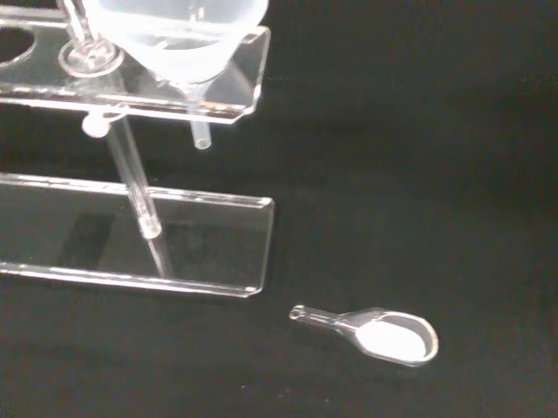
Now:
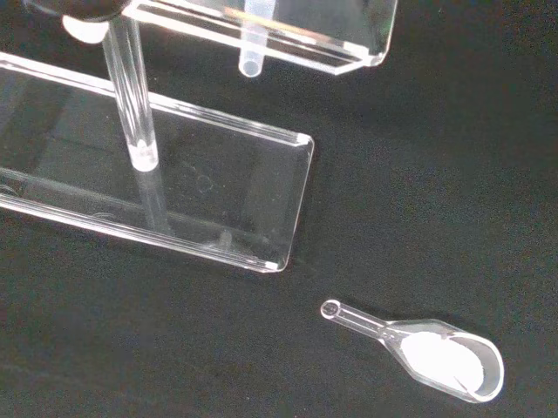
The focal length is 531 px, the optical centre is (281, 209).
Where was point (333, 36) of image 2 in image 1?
[231, 103]
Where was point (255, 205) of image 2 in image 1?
[234, 251]
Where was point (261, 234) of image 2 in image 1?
[240, 270]
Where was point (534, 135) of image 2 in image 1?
[442, 175]
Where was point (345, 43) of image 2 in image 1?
[235, 105]
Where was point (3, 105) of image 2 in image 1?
[48, 211]
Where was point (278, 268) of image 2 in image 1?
[255, 292]
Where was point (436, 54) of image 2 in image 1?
[359, 132]
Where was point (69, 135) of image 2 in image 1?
[96, 223]
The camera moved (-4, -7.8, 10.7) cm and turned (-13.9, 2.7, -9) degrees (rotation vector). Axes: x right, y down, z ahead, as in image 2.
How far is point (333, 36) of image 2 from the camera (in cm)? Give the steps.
In image 1: (231, 103)
Lens distortion: small
Without the rotation = (231, 103) rotated by (13.9, -2.7, 9) degrees = (230, -51)
Parallax in x = 230 − 333 = -103 px
Pixels from centre = 230 − 281 = -51 px
Depth = (focal length × move right − pixels from centre × move ahead) ÷ parallax = (531 × (-4) − (-51) × 10.7) ÷ (-103) = (-2124 − (-545.7)) ÷ (-103) = -1578.3 ÷ (-103) = 15.3 cm
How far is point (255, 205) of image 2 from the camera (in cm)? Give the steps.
In image 1: (234, 251)
Lens distortion: small
Without the rotation = (234, 251) rotated by (13.9, -2.7, 9) degrees = (212, 112)
Parallax in y = 112 − 205 = -93 px
Pixels from centre = 112 − 209 = -97 px
Depth = (focal length × move down − pixels from centre × move ahead) ÷ parallax = (531 × (-7.8) − (-97) × 10.7) ÷ (-93) = (-4141.8 − (-1037.9)) ÷ (-93) = -3103.9 ÷ (-93) = 33.4 cm
